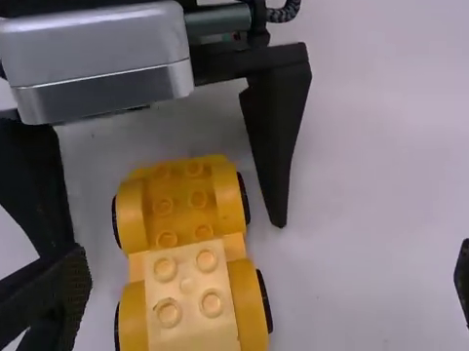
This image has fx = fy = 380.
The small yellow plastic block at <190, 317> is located 0.062 m from the end effector's fingertips.
